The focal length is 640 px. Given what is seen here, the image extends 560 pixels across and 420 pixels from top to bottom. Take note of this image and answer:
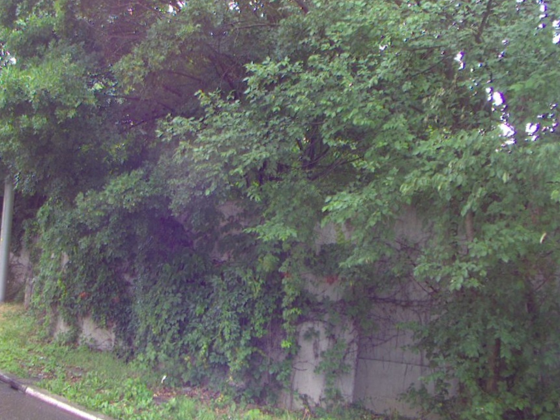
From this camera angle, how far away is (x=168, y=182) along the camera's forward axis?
8.62 meters

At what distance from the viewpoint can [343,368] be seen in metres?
9.31

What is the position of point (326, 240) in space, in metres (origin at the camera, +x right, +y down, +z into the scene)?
(0.65, 0.44, 9.63)

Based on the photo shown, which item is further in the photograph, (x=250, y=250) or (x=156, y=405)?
(x=250, y=250)

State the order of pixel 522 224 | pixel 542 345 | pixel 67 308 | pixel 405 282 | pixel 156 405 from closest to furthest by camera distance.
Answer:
1. pixel 522 224
2. pixel 542 345
3. pixel 156 405
4. pixel 405 282
5. pixel 67 308

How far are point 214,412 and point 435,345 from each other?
122 inches

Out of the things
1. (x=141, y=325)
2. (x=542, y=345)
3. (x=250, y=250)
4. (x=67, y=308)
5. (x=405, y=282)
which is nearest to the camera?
(x=542, y=345)

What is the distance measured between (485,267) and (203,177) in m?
3.38

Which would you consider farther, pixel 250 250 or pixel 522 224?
pixel 250 250

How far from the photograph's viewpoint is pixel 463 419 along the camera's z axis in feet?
27.0

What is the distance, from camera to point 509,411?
7.99 meters

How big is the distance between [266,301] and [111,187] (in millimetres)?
2985

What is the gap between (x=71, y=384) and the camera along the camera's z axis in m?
9.48

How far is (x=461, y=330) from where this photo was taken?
8803 mm

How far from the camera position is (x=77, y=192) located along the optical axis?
10.6 metres

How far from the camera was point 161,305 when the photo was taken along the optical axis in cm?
992

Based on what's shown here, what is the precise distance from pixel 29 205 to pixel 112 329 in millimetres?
13147

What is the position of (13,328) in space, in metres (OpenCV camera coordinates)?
(-6.51, 2.73, 14.85)

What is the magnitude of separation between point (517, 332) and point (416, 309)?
274cm

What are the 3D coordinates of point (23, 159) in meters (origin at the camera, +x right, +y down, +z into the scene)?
(-4.19, -0.82, 10.20)

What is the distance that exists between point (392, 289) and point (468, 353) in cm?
149

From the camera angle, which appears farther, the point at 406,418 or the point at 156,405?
the point at 406,418

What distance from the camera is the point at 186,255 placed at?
983 cm
